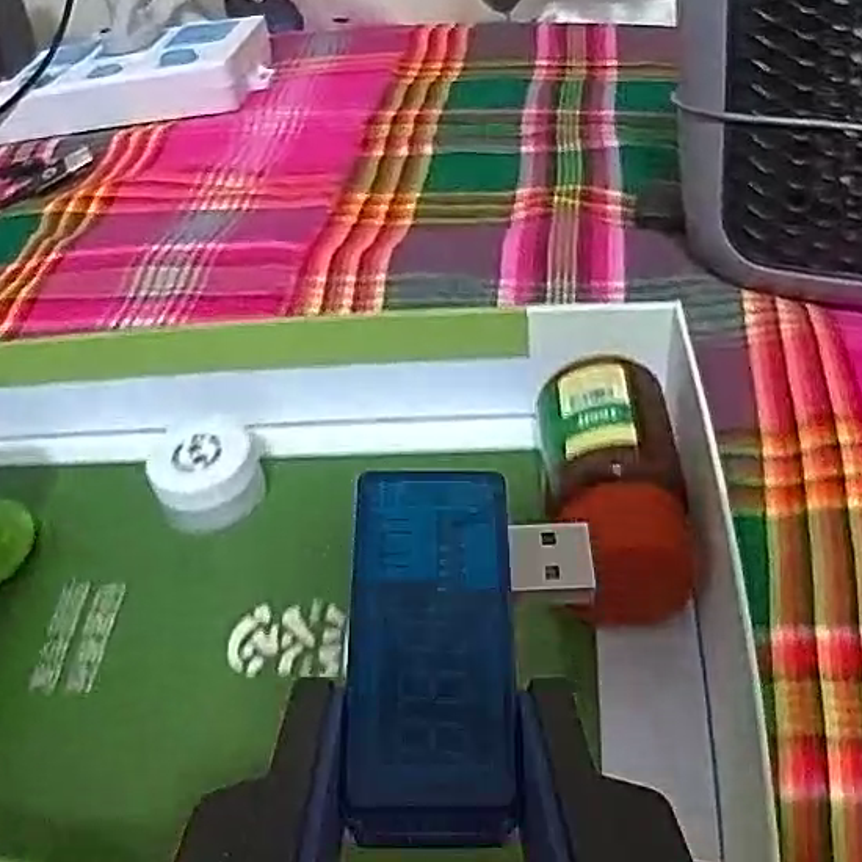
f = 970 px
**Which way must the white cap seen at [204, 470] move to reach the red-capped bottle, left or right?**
Right

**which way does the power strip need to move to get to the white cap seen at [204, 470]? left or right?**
Right

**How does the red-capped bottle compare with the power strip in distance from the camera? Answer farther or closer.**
Closer

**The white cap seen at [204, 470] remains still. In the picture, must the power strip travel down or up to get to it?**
Down

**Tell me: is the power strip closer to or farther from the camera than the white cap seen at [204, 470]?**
Farther

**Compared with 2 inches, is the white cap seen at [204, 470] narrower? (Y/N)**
Y

